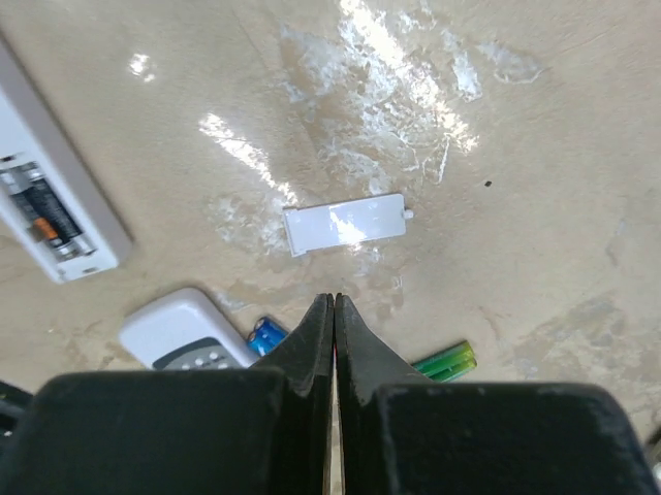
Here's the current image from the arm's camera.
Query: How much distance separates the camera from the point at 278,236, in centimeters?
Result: It's about 21.4 centimeters away.
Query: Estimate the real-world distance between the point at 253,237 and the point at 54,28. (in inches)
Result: Looks like 4.7 inches.
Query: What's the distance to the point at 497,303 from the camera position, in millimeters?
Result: I'd say 248 millimeters.
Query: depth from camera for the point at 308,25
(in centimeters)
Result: The point at 308,25 sits about 16.5 centimeters away.
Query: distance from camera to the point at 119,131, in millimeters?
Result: Depth: 181 millimeters.
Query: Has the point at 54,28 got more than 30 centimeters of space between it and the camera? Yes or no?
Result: no
